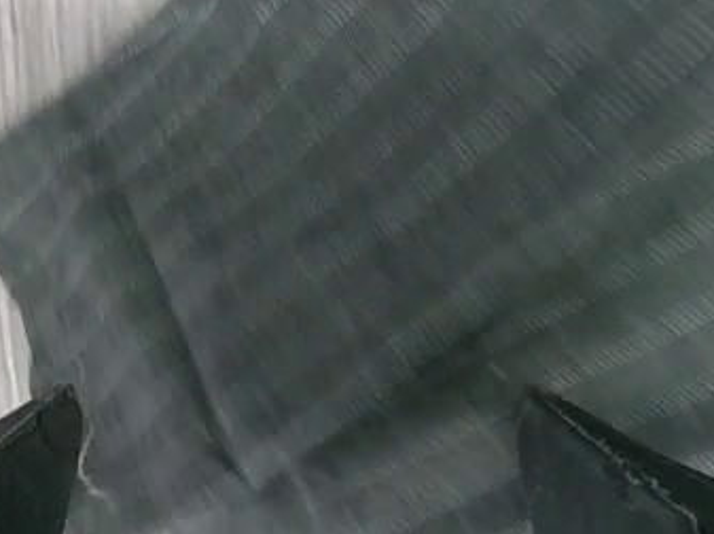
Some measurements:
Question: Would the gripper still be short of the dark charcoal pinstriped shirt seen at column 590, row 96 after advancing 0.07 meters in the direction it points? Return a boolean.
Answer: False

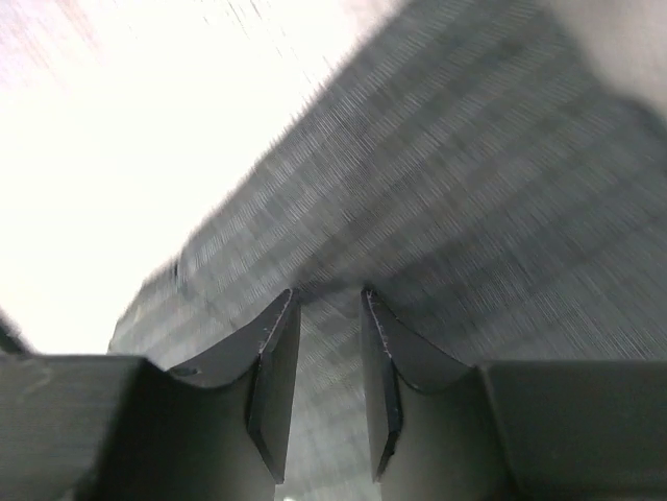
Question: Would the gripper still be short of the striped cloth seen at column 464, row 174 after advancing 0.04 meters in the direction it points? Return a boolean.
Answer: False

